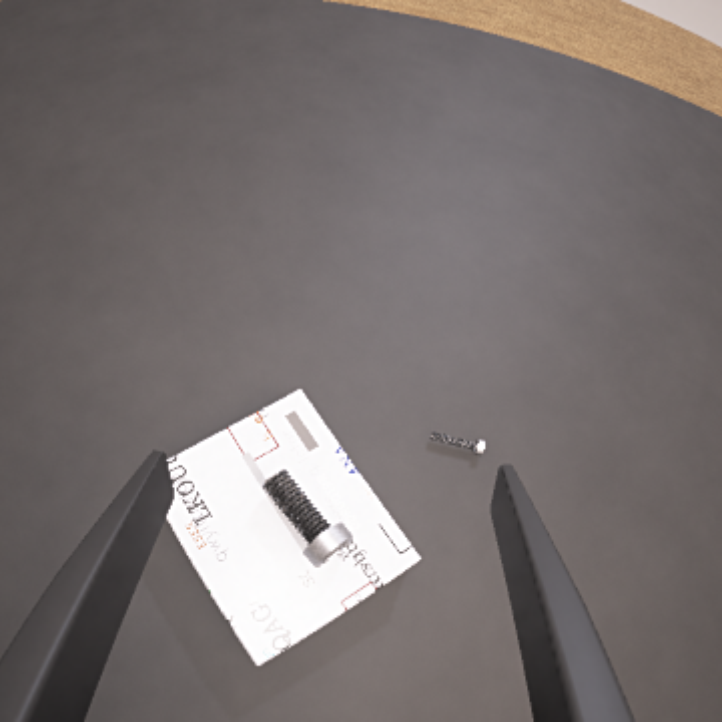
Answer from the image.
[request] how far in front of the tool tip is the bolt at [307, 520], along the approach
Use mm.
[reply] around 34 millimeters
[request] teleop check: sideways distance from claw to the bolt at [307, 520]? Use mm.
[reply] left 12 millimeters
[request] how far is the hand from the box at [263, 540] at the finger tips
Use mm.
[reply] around 74 millimeters
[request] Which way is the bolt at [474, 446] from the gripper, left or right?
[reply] right
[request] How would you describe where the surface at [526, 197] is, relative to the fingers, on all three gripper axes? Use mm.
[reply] right 117 millimeters; up 32 millimeters; forward 267 millimeters
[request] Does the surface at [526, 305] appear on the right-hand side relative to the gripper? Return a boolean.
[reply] true
